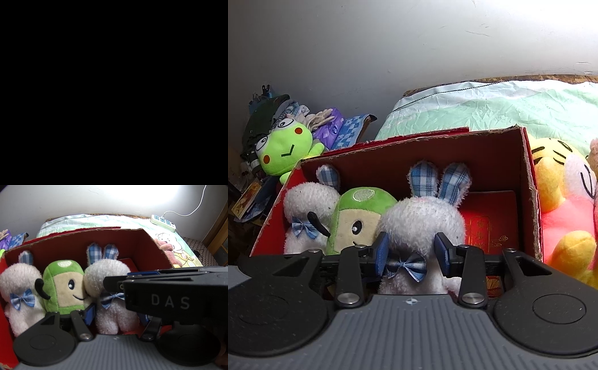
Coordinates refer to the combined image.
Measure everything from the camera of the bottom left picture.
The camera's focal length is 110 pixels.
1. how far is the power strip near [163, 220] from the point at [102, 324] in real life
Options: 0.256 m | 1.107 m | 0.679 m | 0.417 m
0.679 m
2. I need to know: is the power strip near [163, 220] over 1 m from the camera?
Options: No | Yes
No
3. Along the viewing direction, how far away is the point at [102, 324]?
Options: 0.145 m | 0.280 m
0.145 m
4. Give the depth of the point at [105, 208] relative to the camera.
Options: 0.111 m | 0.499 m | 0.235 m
0.499 m
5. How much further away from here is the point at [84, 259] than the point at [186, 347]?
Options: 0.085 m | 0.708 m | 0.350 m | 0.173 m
0.173 m
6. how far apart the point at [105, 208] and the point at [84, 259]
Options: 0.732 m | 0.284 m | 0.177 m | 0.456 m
0.456 m
